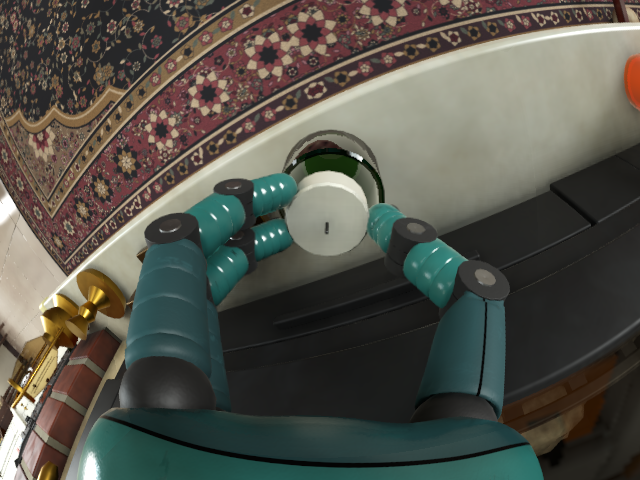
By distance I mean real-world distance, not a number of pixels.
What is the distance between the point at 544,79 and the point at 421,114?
115 mm

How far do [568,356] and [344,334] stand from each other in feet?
0.443

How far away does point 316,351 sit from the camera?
176 mm

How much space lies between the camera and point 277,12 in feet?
1.307

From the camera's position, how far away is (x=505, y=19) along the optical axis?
1.159 ft

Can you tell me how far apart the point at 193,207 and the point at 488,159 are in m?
0.206

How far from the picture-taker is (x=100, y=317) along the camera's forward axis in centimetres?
33.8

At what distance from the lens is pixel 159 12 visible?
0.378 metres

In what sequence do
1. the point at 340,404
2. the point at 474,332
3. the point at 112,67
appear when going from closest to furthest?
the point at 474,332
the point at 340,404
the point at 112,67

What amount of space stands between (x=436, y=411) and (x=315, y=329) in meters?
0.155

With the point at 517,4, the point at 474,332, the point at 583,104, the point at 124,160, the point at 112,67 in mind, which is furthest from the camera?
the point at 124,160

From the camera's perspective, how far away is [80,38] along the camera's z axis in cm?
37.5

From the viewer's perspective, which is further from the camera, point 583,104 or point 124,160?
point 124,160

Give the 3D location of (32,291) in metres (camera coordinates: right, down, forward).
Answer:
(-1.730, 0.310, 1.000)

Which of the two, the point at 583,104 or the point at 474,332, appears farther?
the point at 583,104

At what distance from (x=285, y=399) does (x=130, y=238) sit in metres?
0.229

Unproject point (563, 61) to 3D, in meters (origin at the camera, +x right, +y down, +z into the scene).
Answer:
(0.194, -0.142, 0.126)

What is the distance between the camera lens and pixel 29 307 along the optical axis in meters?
1.127

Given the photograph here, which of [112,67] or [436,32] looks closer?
[436,32]

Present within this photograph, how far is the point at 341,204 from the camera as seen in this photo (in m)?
0.116

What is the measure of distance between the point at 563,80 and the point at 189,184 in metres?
0.324

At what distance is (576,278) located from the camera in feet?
0.314

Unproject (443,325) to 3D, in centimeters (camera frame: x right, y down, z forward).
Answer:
(3.5, 2.4, 7.0)
